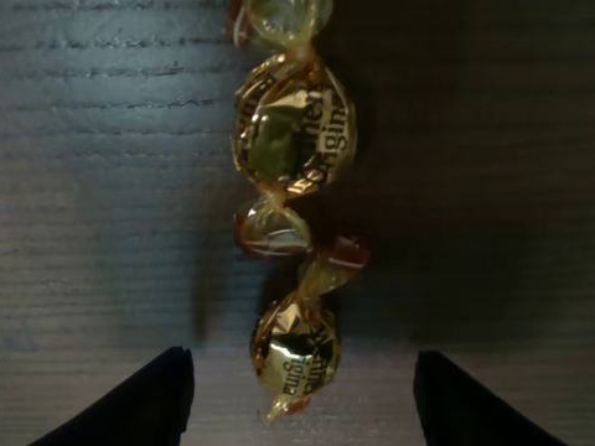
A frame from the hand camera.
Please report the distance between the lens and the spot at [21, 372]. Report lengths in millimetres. Somewhere near 110 mm.
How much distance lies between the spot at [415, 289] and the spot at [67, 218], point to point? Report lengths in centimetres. Best guess: 8 cm.
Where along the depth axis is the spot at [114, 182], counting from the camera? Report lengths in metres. Looks like 0.09 m.
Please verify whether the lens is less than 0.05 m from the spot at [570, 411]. nope
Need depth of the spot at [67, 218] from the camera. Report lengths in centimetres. Roughly 9 cm.
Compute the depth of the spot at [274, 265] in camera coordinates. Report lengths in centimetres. 10 cm, roughly.
